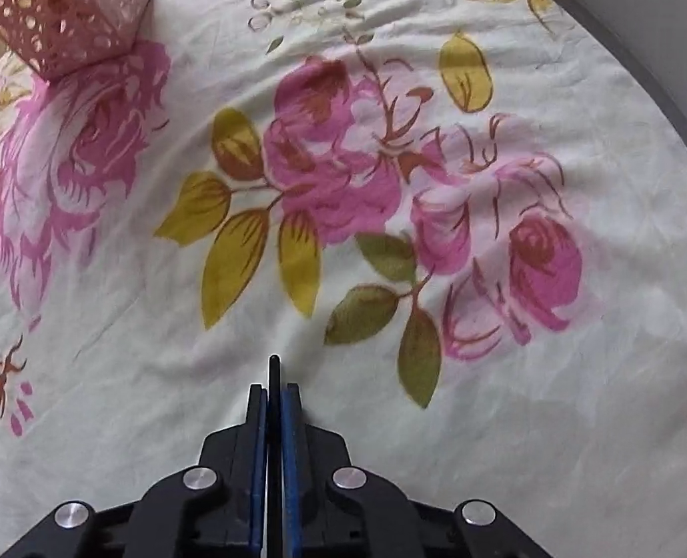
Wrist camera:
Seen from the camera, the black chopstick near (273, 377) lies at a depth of 4.9 inches.
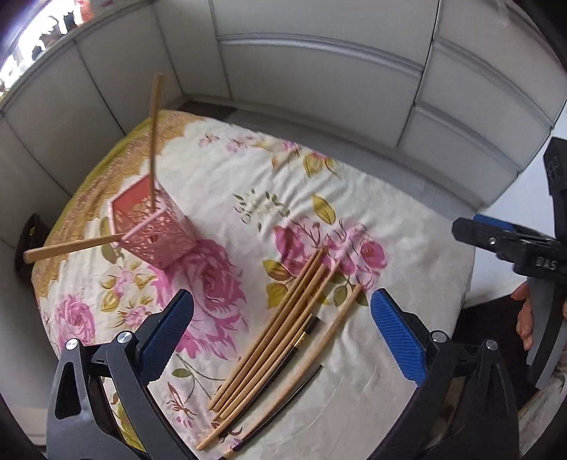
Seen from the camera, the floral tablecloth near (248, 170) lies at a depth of 13.2 inches.
